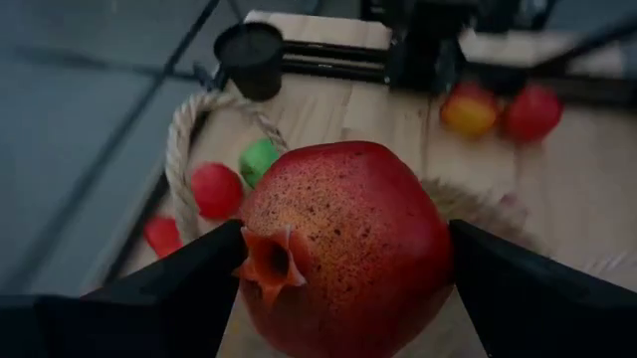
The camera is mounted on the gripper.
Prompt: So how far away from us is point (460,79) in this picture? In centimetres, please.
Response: 58.2 centimeters.

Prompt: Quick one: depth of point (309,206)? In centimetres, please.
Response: 8.6 centimeters.

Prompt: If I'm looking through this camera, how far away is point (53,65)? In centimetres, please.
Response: 220.8 centimeters.

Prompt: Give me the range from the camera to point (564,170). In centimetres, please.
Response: 49.5 centimeters.

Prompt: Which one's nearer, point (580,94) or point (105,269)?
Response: Point (105,269).

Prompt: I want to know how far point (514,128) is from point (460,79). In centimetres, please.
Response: 14.1 centimeters.

